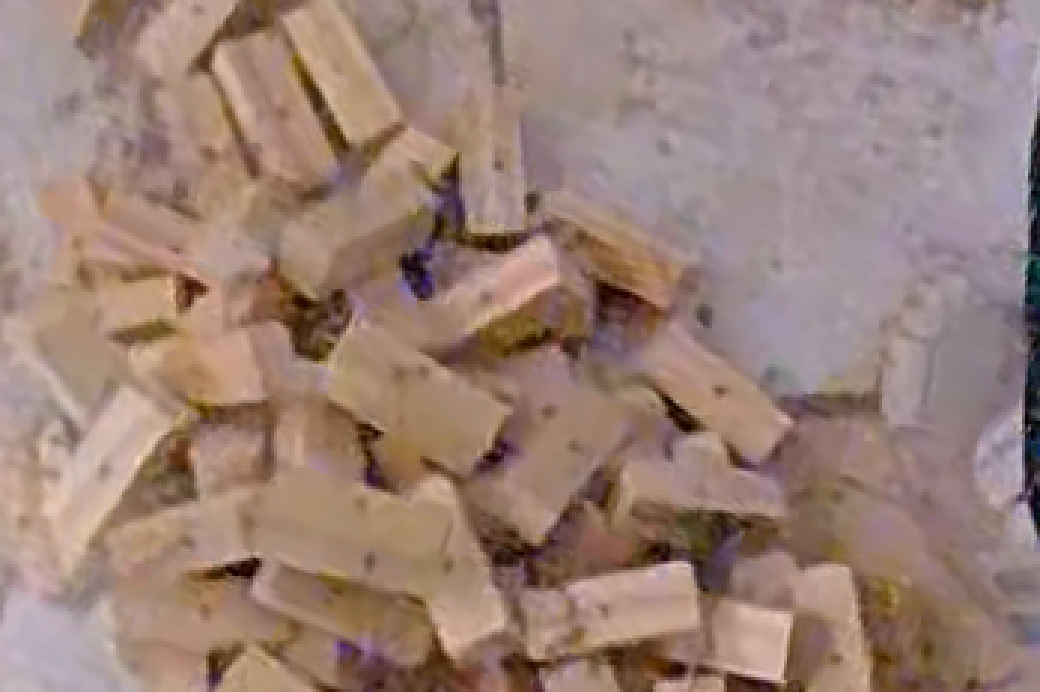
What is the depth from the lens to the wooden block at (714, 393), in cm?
62.4
